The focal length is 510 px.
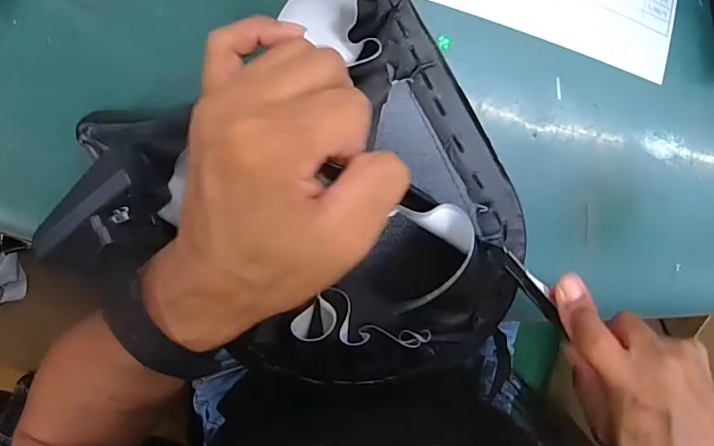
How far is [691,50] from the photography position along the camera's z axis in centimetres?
30.3

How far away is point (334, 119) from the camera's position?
0.170m

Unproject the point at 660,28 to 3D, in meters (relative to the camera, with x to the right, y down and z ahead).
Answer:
(0.219, -0.127, 0.296)

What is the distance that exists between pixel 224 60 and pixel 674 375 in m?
0.254

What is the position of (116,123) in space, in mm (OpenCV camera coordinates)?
(-121, -45, 232)

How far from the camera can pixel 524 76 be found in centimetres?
29.2

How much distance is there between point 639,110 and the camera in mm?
310

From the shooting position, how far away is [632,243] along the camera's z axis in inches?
13.44

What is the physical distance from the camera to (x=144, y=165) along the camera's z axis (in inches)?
8.66

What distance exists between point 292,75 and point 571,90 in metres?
0.209

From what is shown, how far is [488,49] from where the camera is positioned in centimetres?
28.3

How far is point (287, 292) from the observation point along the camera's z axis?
0.587 ft

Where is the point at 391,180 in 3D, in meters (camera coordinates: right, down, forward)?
(0.012, -0.015, 0.176)

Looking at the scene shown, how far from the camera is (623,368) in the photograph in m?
0.210
